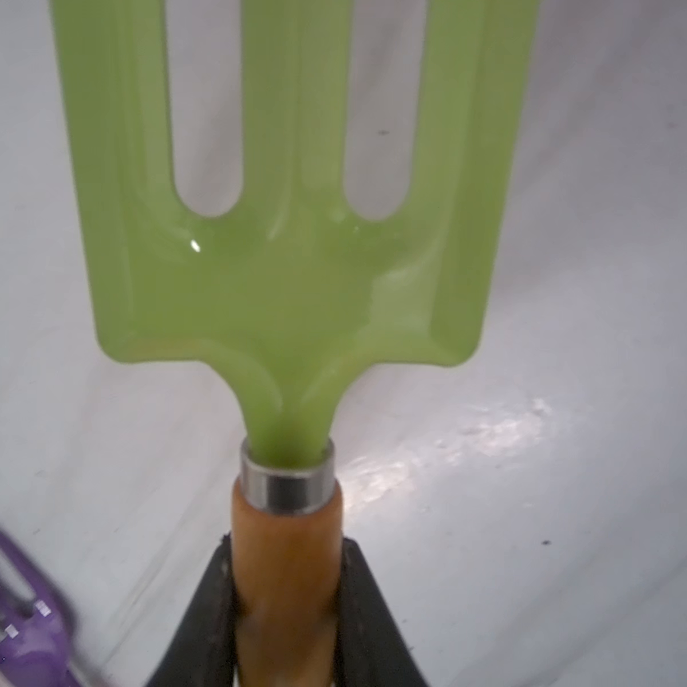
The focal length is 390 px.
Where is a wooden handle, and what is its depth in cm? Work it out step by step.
Position in the image: (285, 549)
Opposite edges: (234, 584), (337, 586)
Span in pixels = sqrt((337 - 234)^2 + (586 - 584)^2) = 103 px
Physical span: about 1.9 cm
Depth = focal length * physical span / span in pixels = 390 * 1.9 / 103 = 7.2 cm
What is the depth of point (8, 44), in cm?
11.8
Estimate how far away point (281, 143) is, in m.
0.057
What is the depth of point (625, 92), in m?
0.088
